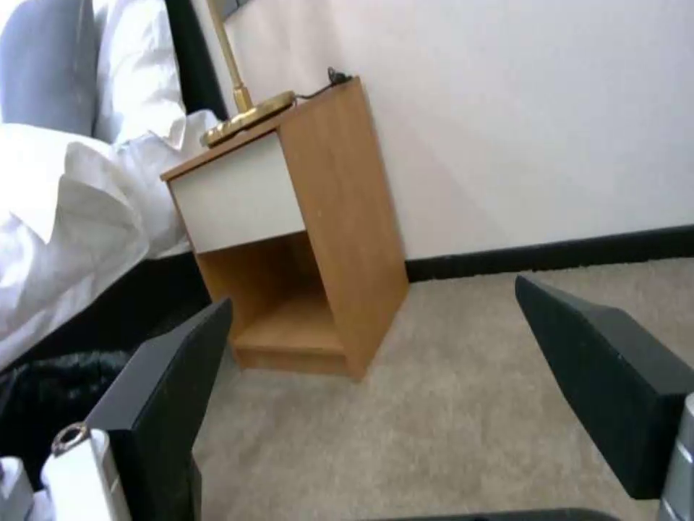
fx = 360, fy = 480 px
The photo places the spot at pixel 275,257 at a depth of 109.5 centimeters.
The photo places the spot at pixel 274,435 at a depth of 73.5 centimeters.
The photo places the spot at pixel 510,35 at a depth of 68.6 centimeters.
The photo places the spot at pixel 45,47 at a depth of 86.7 centimeters.
The photo places the spot at pixel 608,213 at a depth of 70.7 centimeters.
The photo places the spot at pixel 50,336 at a depth of 68.9 centimeters.
